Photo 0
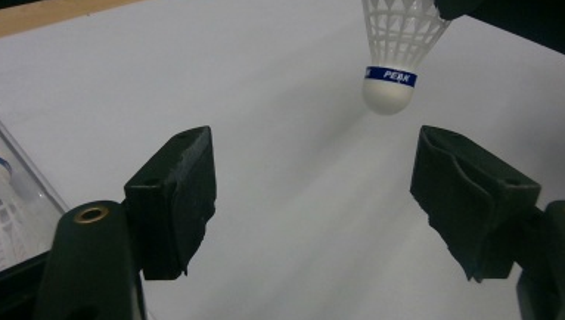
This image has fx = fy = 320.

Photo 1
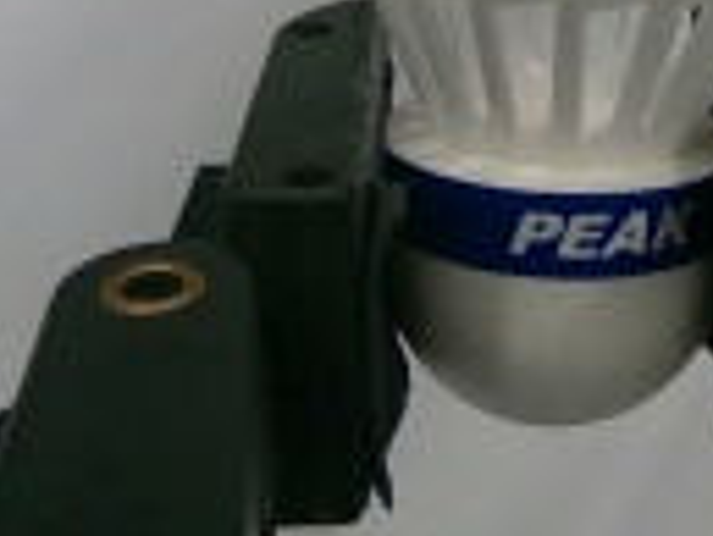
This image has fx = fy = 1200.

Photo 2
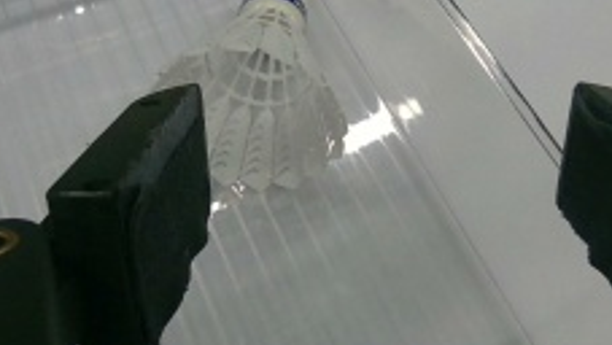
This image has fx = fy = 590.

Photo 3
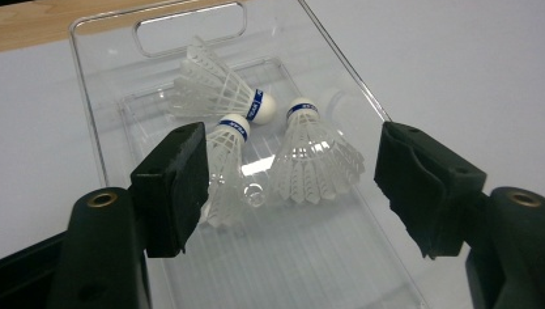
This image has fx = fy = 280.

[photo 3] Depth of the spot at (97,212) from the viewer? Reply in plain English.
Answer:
The range from the camera to the spot at (97,212) is 6.8 cm.
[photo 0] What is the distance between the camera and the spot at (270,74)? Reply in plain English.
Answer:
The distance between the camera and the spot at (270,74) comes out to 31.1 cm.
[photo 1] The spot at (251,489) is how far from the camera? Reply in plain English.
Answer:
In camera coordinates, the spot at (251,489) has a depth of 6.4 cm.
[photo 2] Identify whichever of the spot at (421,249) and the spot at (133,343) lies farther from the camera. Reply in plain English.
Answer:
Of the spot at (421,249) and the spot at (133,343), the more distant from the viewpoint is the spot at (421,249).
